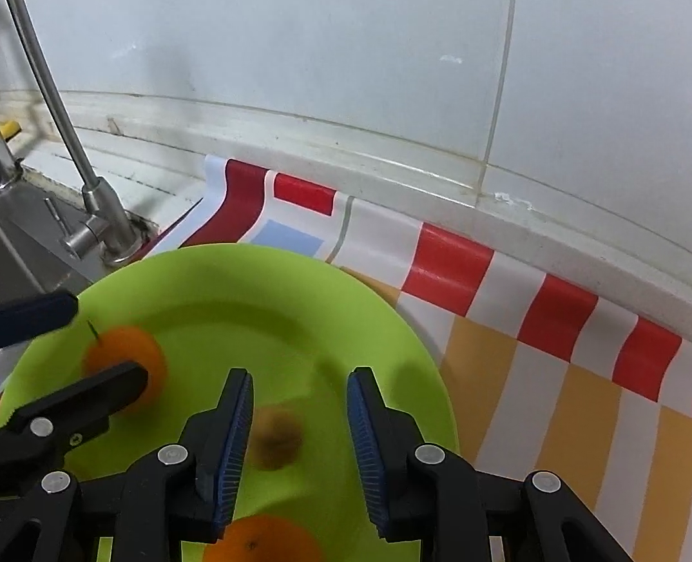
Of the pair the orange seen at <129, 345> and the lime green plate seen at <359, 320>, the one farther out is the lime green plate.
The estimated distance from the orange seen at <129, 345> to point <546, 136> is 8.4 in.
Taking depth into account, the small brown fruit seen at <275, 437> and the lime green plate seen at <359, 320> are 2.5 in apart.
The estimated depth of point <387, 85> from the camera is 7.3 in.
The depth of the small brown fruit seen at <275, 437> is 6.2 in.
